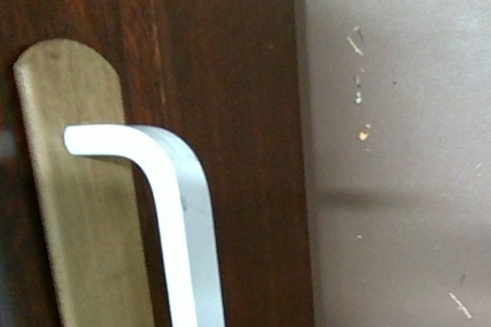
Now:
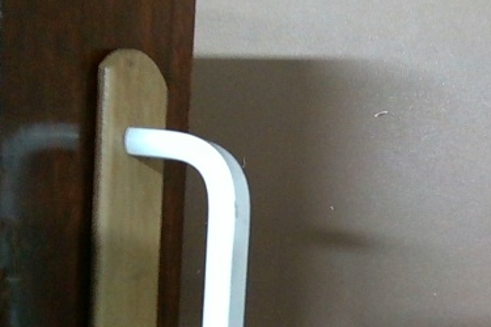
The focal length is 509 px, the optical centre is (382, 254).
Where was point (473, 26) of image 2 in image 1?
out of view
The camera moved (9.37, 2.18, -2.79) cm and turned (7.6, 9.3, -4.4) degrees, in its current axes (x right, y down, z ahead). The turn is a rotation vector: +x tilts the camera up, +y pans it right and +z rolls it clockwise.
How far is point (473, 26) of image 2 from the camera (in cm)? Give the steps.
Same point in image 1: out of view, so can't triangulate
Estimated depth ≈ 25.1 cm
